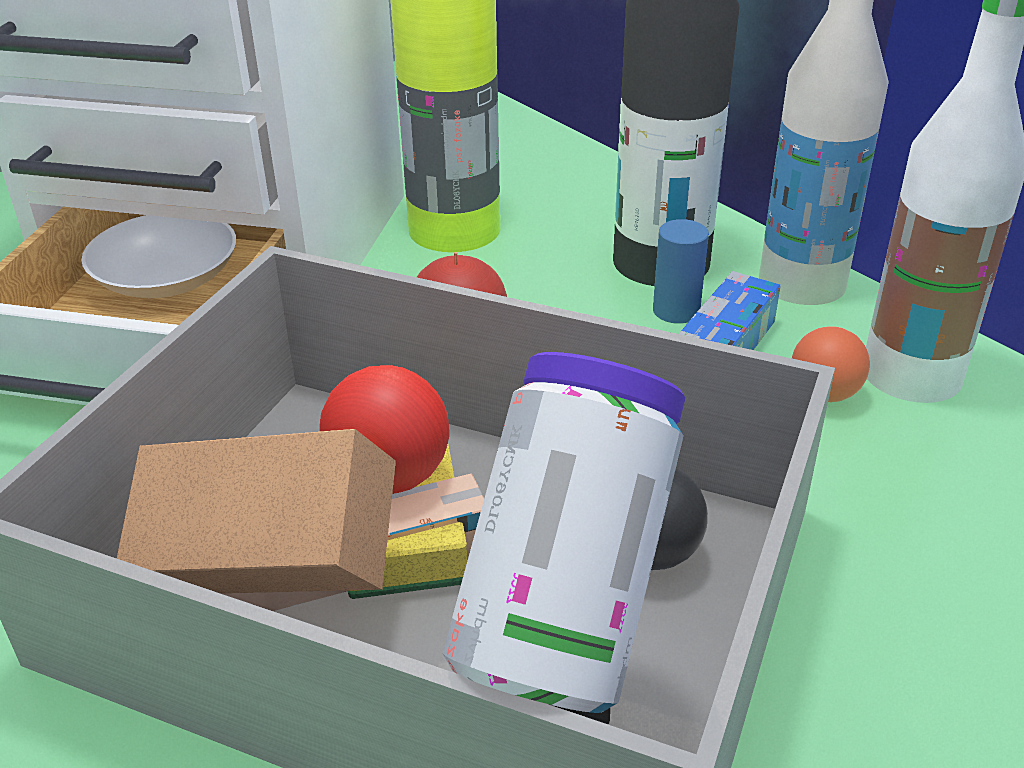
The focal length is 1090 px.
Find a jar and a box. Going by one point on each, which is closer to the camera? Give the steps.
Jar: at (568, 532), depth ≈ 47.3 cm
Box: at (262, 512), depth ≈ 58.7 cm
Comparison: 47.3 < 58.7
Answer: jar
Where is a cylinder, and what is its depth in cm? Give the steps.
Location: (680, 270)
Opposite edges: (673, 322), (685, 220)
Apparent size = sqrt((685 - 673)^2 + (322 - 220)^2) = 103 px
Actual size ≈ 8.4 cm
Depth = focal length * actual size / apparent size = 1090 * 8.4 / 103 = 88.9 cm
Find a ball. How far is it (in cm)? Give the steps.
Location: (838, 356)
Opposite edges: (811, 331), (859, 388)
Apparent size = sqrt((859 - 811)^2 + (388 - 331)^2) = 75 px
Actual size ≈ 5.4 cm
Depth = focal length * actual size / apparent size = 1090 * 5.4 / 75 = 78.5 cm
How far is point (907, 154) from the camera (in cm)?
261.2
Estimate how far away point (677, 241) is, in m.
0.87
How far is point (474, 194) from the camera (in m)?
0.98
